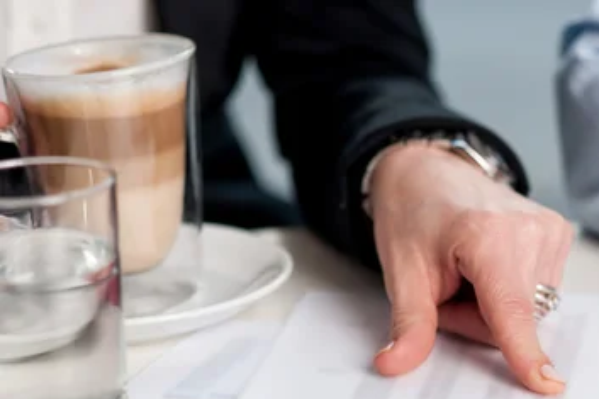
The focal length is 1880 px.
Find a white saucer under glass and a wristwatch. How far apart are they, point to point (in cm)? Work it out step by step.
White saucer under glass: at (202, 284), depth ~ 87.0 cm
Wristwatch: at (450, 145), depth ~ 88.8 cm
Difference in the image plane ~ 13.2 cm
Depth difference = 88.8 - 87.0 = 1.8 cm
Straight-line distance = sqrt(difference in the image plane**2 + depth difference**2) = sqrt(13.2**2 + 1.8**2) = 13.3 cm
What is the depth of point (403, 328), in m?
0.79
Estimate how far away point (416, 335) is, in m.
0.78
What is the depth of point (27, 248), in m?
0.70
